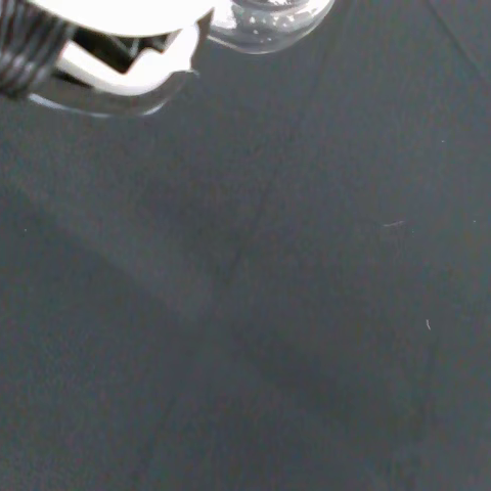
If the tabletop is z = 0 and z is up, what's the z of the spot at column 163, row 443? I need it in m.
0.000 m.
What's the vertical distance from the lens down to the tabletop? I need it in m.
0.299 m.
